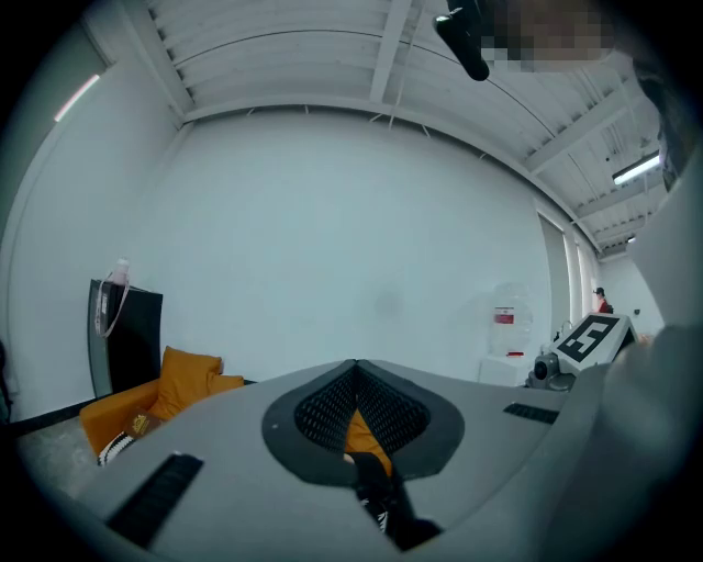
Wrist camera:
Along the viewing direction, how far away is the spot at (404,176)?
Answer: approx. 40.3 inches
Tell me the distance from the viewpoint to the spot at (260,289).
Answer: approx. 31.2 inches
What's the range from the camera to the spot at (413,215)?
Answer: approx. 38.5 inches
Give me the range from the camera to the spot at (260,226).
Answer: approx. 33.1 inches
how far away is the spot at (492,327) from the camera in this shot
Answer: approx. 34.8 inches
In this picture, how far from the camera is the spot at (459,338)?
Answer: approx. 35.0 inches
